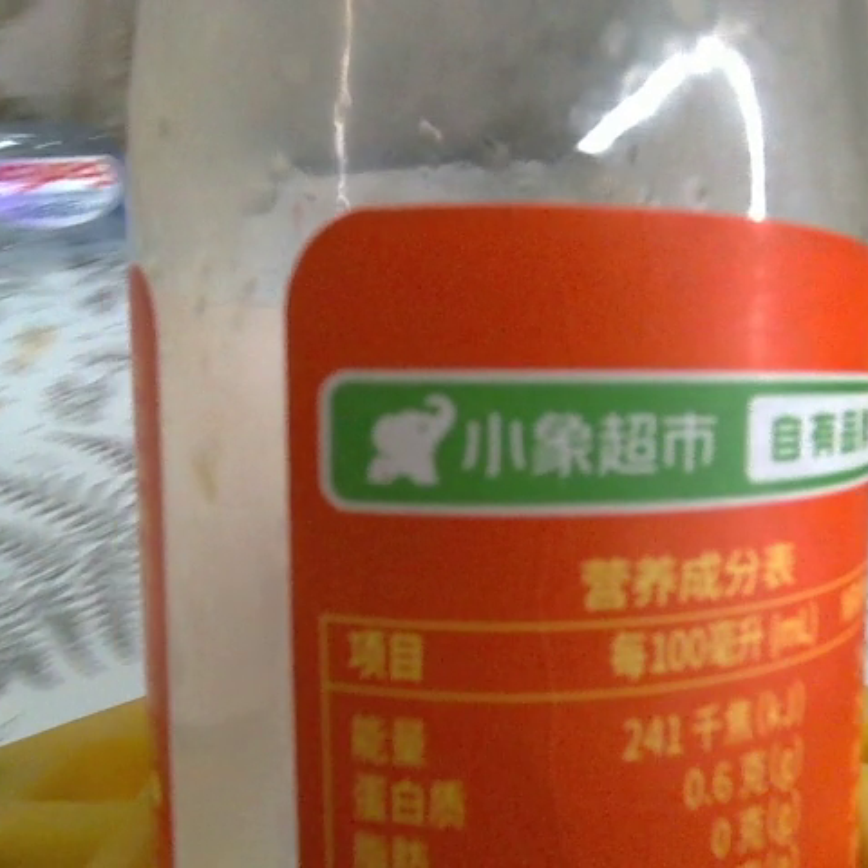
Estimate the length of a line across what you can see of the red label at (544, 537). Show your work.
Actual span ≈ 4.6 cm
Opposite edges: (293, 537), (867, 537)
Apparent span = 867 − 293 = 574 px
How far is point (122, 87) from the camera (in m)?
0.327
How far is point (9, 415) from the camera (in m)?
0.274
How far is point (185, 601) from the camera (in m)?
0.057
